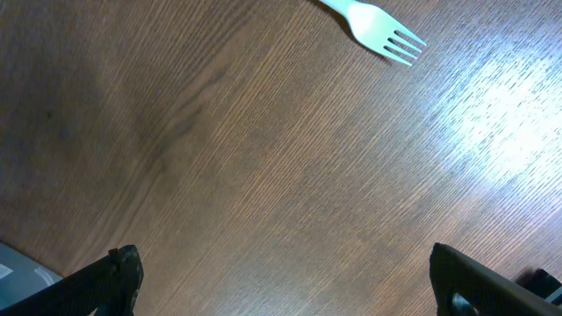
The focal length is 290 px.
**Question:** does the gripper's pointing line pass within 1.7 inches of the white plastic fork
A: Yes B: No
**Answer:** B

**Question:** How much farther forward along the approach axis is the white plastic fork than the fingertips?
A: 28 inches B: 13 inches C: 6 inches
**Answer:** C

